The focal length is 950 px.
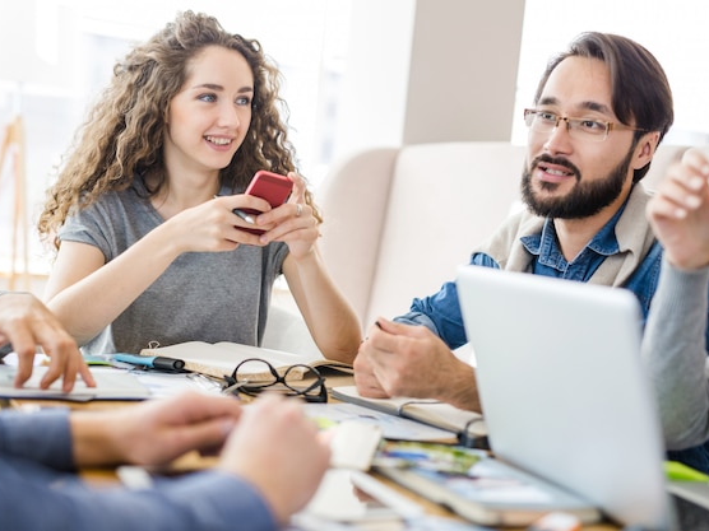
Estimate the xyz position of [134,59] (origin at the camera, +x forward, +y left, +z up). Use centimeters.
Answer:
(208, 48, 45)

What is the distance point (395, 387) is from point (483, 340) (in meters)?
0.33

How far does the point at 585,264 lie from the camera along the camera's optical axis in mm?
1600

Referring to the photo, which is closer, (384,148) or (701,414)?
(701,414)

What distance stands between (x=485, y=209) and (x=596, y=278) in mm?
862

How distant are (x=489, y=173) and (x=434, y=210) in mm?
221

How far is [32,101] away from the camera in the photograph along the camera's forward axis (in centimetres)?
367

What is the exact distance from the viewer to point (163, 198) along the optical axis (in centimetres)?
202

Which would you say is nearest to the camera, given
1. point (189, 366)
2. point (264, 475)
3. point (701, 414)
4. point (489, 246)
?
point (264, 475)

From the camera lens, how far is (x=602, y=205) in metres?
1.64

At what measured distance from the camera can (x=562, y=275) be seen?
1624 millimetres

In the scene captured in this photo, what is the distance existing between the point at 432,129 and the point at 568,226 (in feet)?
4.17

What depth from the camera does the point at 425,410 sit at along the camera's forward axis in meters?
1.24

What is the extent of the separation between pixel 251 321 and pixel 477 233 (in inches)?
26.2

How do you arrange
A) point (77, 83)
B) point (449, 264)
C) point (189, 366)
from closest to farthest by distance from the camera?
point (189, 366) < point (449, 264) < point (77, 83)

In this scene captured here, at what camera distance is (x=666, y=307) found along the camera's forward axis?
1.06 metres

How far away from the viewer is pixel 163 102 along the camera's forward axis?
79.0 inches

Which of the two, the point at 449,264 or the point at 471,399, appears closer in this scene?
the point at 471,399

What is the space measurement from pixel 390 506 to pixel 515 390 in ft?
0.57

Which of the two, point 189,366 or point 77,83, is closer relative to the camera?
point 189,366

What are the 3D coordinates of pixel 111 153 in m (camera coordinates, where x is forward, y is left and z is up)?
(2.03, 0.52, 0.24)

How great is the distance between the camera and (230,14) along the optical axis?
12.1 ft

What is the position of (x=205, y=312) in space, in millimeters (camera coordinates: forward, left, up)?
(1938, 304, -97)
